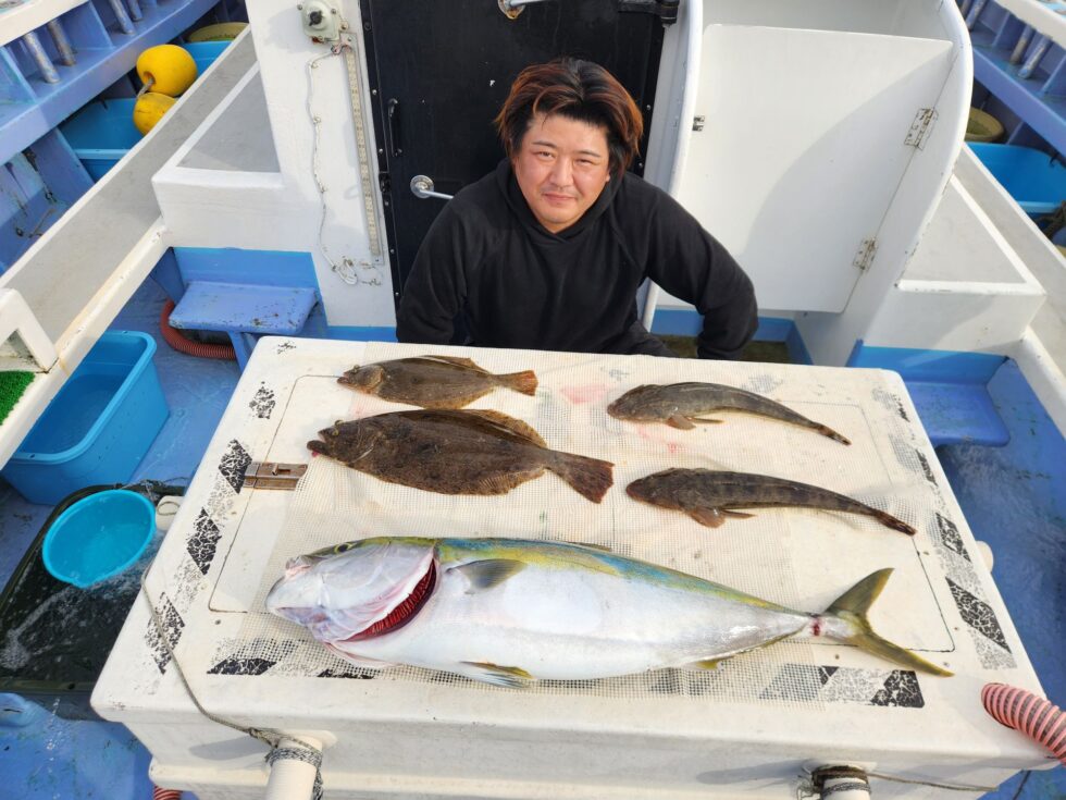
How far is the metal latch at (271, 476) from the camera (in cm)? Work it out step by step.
Edges: (244, 474), (302, 477)
True size ~ 9.3 cm
Size in the image = sqrt((302 - 244)**2 + (477 - 474)**2) = 58 px
Focal length ~ 710 px
Distance = focal length * true size / size in the image = 710 * 9.3 / 58 = 113.8 cm
